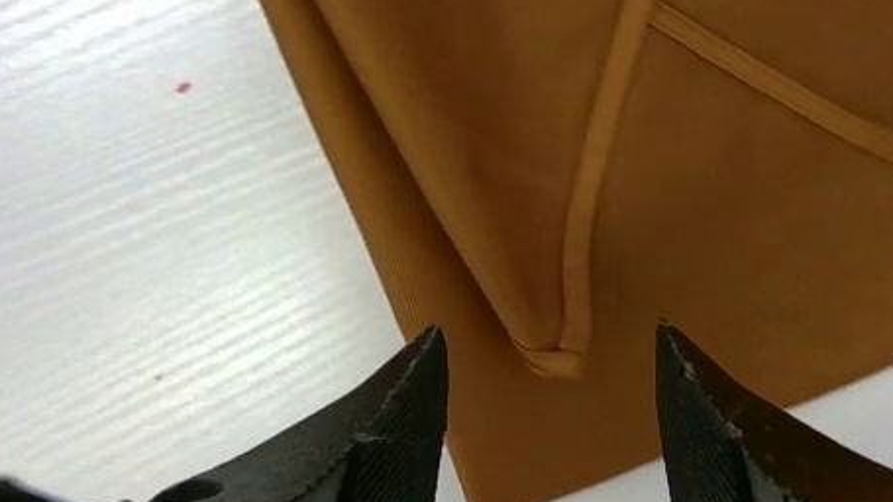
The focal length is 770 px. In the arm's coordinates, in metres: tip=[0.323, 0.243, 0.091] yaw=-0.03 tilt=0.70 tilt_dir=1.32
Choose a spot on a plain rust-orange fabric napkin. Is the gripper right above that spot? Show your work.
Plain rust-orange fabric napkin: at (789, 65)
Spot straight below the gripper: (505, 276)
Offset right in the image ≈ 0.085 m
Offset up in the image ≈ 0.058 m
Image right, in the arm's axes = (cos(yaw), sin(yaw)) = (cos(-0.03), sin(-0.03)) = (1.000, -0.030)
Image up, in the arm's axes = (-sin(yaw), cos(yaw)) = (0.030, 1.000)
Move = offset right × image right + offset up × image up = 0.085 × (1.000, -0.030) + 0.058 × (0.030, 1.000) = (0.087, 0.055) m
Goal = tip + move = (0.323, 0.243) + (0.087, 0.055) = (0.410, 0.298) m
Distance to move = √(0.087² + 0.055²) = 0.103 m
Lined up (within 0.02 m)? 0.103 ≥ 0.02, so no
